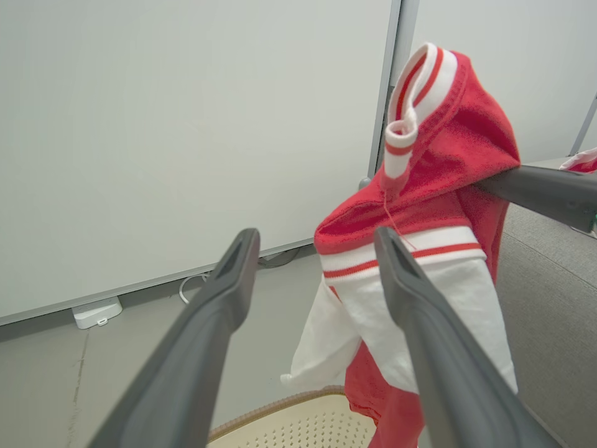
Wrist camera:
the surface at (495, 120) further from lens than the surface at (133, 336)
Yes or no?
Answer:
No.
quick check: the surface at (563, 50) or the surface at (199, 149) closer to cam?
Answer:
surface at (199, 149)
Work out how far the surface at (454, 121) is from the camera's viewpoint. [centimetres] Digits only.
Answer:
13.1
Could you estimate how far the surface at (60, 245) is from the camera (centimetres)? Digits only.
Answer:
61.7
